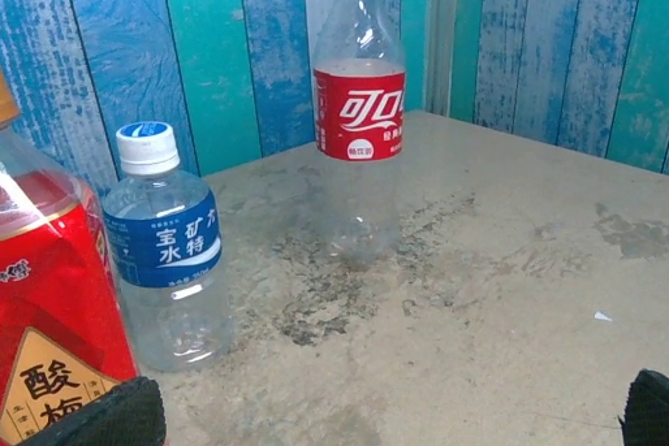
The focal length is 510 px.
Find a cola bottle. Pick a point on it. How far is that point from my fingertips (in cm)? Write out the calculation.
Where the fingertips would meet: pixel (392, 401), depth ≈ 9.5 cm
Cola bottle: pixel (358, 52), depth ≈ 36.2 cm
Forward = object depth - fingertip depth = 36.2 - 9.5 = 26.7 cm
Right of the fingertips ≈ -2.2 cm
Down from the fingertips ≈ -15.7 cm
Distance = sqrt(forward^2 + right^2 + down^2) = sqrt(26.7^2 + (-2.2)^2 + (-15.7)^2) = 31.1 cm
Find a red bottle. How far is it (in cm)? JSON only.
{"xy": [50, 349], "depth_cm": 17.8}
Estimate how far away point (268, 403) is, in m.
0.32
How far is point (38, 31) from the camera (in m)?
0.47
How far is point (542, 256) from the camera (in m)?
0.47
